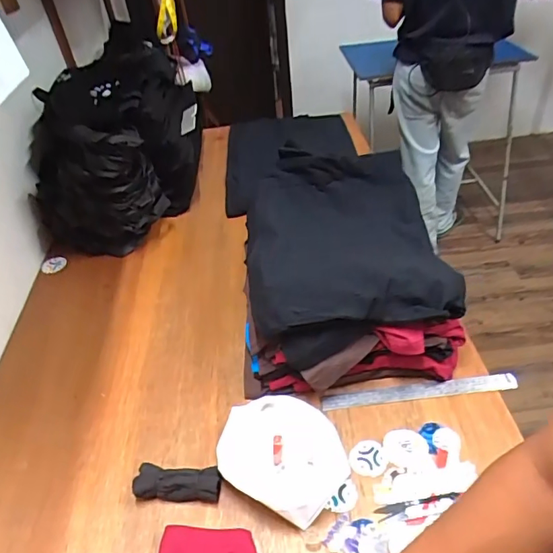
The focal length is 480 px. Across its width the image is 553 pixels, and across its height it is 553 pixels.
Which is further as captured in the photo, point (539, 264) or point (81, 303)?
point (539, 264)

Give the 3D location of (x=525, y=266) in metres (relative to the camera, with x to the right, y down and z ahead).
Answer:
(1.163, -0.049, 2.256)

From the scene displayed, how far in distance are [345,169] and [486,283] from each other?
1.381m

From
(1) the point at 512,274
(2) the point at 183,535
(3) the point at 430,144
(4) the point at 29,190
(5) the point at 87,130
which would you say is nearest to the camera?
(2) the point at 183,535

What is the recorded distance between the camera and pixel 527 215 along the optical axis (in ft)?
8.271

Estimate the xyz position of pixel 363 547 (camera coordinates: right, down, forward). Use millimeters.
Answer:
(116, 360, 641)

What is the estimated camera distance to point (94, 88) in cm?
127.3

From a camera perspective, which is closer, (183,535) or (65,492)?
(183,535)

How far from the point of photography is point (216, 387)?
0.854 metres

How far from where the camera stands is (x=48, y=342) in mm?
946

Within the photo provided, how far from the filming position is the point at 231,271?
3.642ft

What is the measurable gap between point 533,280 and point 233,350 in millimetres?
1777

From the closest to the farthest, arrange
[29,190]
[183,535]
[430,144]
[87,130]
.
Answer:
[183,535]
[87,130]
[29,190]
[430,144]

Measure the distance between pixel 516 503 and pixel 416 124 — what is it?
1781 mm

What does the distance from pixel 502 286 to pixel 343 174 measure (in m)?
1.423

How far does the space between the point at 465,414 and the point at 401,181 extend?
513 millimetres

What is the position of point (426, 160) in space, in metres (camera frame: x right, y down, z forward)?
(0.637, -0.492, 2.047)

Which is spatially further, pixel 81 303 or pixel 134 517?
pixel 81 303

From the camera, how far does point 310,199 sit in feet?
3.540

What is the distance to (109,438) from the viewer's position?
79.1 centimetres

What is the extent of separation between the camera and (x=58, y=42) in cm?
139.2

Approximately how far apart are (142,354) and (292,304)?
0.336 meters

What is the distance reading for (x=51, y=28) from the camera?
4.419 feet
